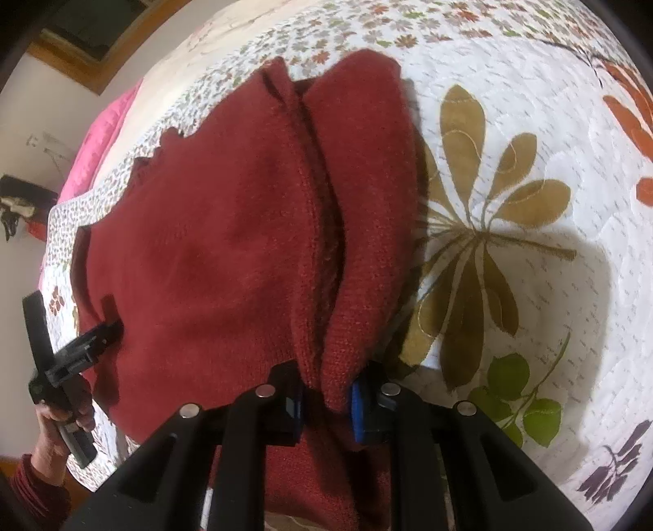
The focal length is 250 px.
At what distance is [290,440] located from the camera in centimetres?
6.6

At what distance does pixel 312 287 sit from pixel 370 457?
8.5 centimetres

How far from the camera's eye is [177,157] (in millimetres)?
175

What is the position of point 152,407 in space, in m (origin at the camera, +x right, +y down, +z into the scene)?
(-0.163, 0.122, 0.171)

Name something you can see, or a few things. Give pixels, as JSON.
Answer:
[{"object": "floral quilt", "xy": [530, 123]}]

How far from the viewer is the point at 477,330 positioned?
0.08m

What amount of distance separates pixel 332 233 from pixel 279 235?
1.17 inches

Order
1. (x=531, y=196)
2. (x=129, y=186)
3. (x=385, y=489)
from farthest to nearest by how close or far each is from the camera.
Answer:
(x=129, y=186), (x=385, y=489), (x=531, y=196)

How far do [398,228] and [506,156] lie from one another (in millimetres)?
54

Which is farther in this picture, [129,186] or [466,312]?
[129,186]

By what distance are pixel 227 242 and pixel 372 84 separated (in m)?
0.11

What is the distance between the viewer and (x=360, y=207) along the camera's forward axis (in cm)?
8.9

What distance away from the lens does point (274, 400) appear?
7.3 cm

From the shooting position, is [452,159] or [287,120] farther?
[287,120]

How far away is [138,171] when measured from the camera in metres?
0.23

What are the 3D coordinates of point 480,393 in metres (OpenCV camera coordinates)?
(0.062, 0.047, 0.080)

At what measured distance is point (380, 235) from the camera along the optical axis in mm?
85

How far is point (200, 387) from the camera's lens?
0.14 m
